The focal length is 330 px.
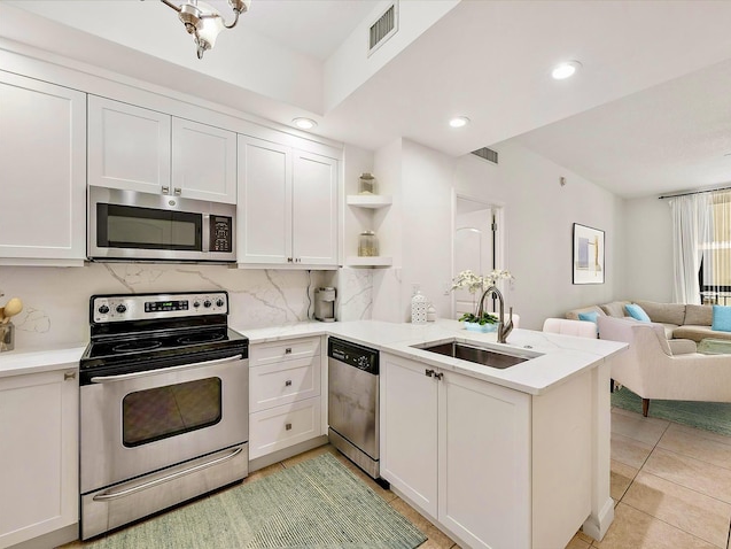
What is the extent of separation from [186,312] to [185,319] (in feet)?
0.16

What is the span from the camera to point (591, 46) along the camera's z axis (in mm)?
1650

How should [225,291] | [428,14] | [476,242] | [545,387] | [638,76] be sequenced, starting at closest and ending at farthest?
[545,387] → [428,14] → [638,76] → [225,291] → [476,242]

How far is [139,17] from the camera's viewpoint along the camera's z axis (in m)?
1.73

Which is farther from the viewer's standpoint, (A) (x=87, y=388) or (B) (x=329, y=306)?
(B) (x=329, y=306)

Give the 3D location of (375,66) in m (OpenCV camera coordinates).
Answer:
(0.06, -1.19, 1.90)

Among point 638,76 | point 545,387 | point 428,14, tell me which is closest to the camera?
point 545,387

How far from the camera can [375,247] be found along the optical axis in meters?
2.97

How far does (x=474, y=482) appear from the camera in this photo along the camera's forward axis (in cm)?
146

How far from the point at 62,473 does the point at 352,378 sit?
151 centimetres

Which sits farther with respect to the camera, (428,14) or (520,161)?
(520,161)

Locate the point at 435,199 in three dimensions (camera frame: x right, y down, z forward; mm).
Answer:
(642, -688, 3042)

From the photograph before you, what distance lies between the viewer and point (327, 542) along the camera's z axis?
161 cm

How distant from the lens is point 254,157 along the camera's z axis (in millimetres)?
2409

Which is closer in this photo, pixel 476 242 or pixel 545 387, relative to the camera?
pixel 545 387

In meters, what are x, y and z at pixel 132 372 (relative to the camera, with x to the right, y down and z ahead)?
(-1.19, 0.50, 1.69)

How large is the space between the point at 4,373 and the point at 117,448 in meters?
0.59

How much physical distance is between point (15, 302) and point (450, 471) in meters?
2.38

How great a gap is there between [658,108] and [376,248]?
289 cm

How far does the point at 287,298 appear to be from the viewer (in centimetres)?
285

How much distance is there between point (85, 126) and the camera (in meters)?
1.80

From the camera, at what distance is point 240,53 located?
205 centimetres

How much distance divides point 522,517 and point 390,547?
2.23 feet
